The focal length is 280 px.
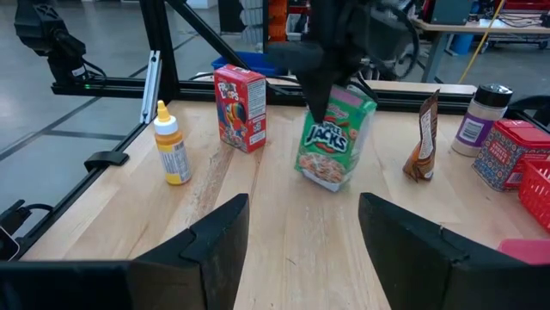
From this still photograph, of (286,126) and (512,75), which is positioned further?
(512,75)

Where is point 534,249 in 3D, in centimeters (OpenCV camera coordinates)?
(23.0, 8.2, 24.5)

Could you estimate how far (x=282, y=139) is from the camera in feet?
1.632

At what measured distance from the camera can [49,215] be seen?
341 mm

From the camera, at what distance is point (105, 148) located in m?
1.919

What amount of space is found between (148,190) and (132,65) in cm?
306.6

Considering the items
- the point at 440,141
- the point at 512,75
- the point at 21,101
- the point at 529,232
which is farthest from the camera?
the point at 512,75

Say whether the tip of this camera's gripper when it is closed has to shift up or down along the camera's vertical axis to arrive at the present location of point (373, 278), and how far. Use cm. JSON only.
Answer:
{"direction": "down", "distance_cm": 10.4}

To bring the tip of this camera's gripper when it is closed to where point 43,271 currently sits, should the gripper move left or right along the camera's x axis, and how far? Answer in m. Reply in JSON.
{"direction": "left", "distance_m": 0.040}

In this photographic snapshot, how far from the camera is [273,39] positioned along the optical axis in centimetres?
239.9

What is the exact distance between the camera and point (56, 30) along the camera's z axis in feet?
1.861

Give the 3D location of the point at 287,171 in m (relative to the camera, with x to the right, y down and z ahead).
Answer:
(0.016, 0.022, 0.421)

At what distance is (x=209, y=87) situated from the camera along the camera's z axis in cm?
65.0

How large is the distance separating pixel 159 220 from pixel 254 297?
154 millimetres

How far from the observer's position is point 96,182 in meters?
0.394

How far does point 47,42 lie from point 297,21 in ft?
5.726

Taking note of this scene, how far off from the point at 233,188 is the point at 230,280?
314 millimetres

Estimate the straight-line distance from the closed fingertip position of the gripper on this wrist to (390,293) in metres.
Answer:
0.042

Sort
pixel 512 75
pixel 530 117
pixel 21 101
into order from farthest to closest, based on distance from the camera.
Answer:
1. pixel 512 75
2. pixel 21 101
3. pixel 530 117

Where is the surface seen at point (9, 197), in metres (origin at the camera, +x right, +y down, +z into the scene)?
(-1.470, 0.220, 1.513)

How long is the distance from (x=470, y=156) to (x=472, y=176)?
54 millimetres

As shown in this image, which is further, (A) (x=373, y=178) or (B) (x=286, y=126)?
(B) (x=286, y=126)

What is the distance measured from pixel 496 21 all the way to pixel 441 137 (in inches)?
77.91

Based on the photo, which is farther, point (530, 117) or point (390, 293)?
point (530, 117)

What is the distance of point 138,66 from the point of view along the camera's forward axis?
2.947 metres

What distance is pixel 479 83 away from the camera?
9.694 ft

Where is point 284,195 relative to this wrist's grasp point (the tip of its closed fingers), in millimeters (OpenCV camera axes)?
(0, 33, 271)
